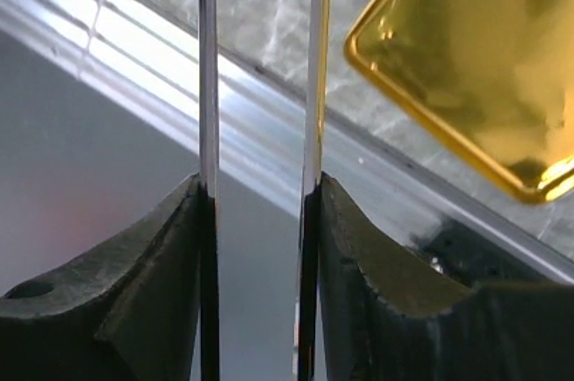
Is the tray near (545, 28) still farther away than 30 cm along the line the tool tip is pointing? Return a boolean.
False
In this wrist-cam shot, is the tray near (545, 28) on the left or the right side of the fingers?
Right.
